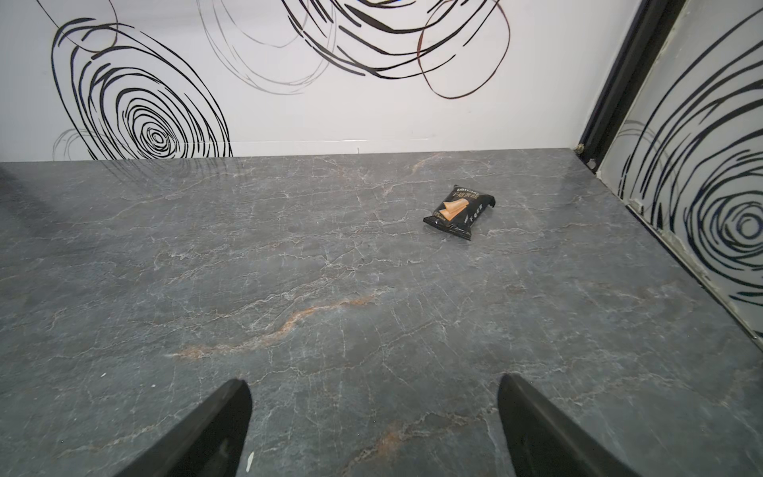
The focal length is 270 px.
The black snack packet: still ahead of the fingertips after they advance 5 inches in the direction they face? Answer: yes
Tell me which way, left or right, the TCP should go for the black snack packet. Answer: right
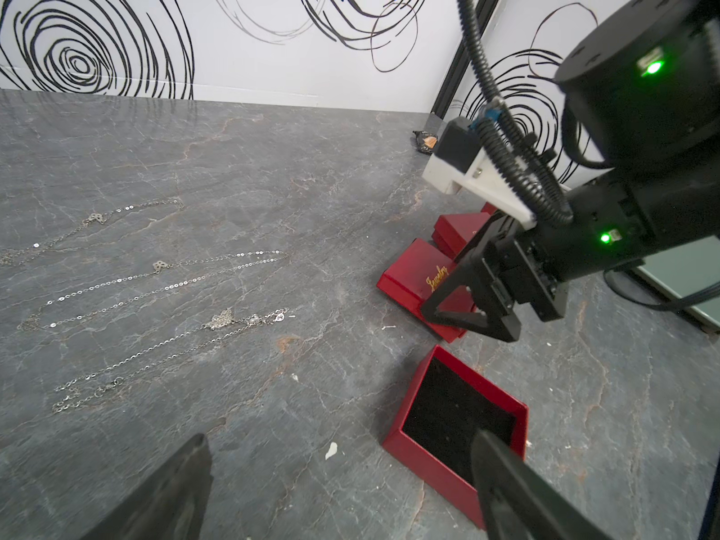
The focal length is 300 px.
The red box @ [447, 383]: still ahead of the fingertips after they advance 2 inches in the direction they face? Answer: yes
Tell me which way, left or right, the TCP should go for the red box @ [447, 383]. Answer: right
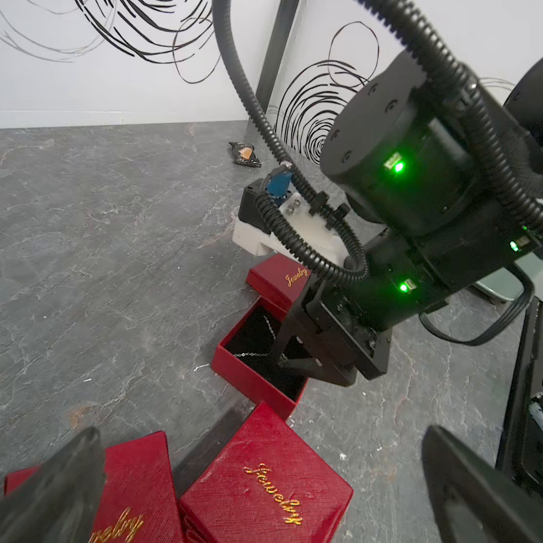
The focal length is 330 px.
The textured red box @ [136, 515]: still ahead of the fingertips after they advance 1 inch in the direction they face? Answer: yes
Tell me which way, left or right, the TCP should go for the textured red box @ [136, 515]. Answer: left
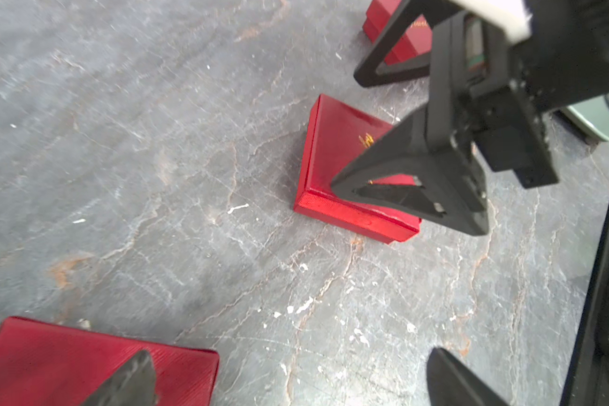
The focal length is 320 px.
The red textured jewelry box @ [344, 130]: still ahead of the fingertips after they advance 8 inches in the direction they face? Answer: no
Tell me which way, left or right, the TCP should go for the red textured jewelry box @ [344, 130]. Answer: right
